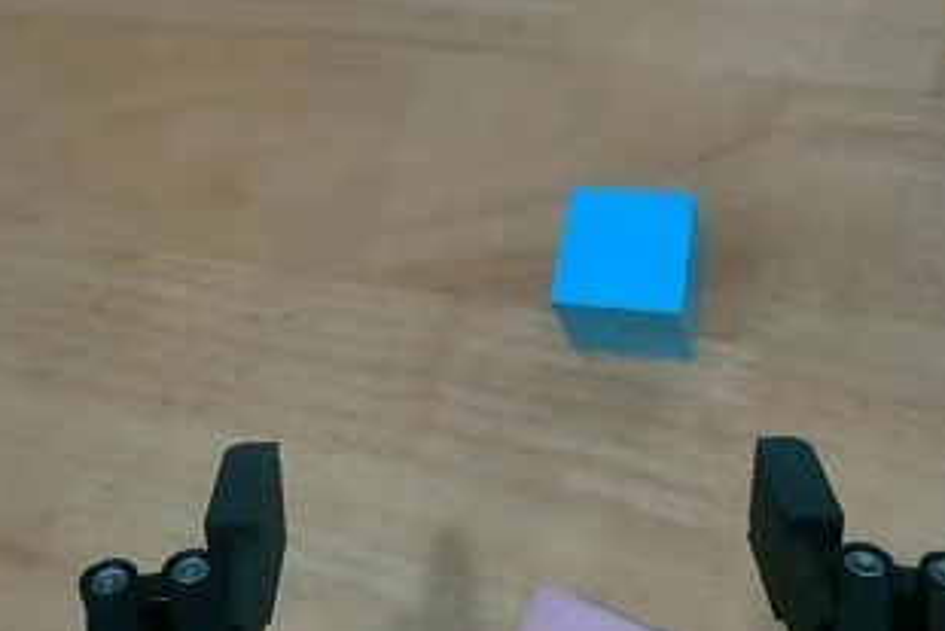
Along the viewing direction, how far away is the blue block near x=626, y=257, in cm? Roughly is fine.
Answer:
It's roughly 27 centimetres from the lens.
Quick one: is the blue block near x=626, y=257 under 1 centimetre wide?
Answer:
no
